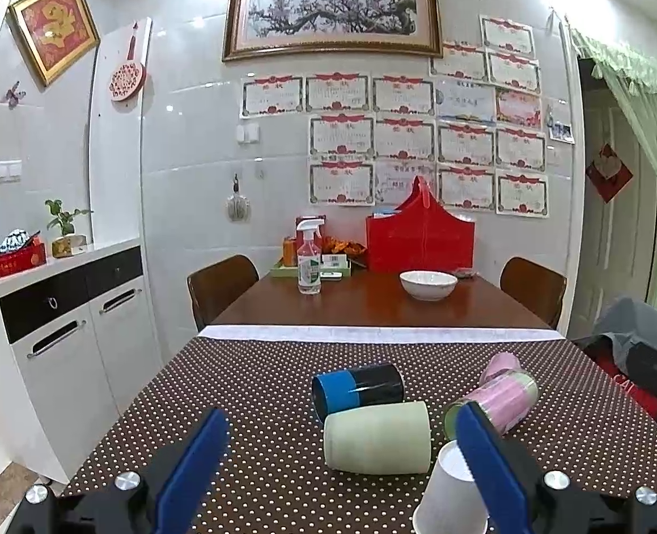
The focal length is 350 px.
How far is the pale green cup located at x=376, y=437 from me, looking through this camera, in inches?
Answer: around 12 in
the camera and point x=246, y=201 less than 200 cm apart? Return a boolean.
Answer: true
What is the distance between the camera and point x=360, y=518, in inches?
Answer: around 10 in
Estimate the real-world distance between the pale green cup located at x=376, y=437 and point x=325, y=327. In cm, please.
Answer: around 46 cm
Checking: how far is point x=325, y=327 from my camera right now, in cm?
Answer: around 76 cm
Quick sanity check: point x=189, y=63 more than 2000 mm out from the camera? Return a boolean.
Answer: false
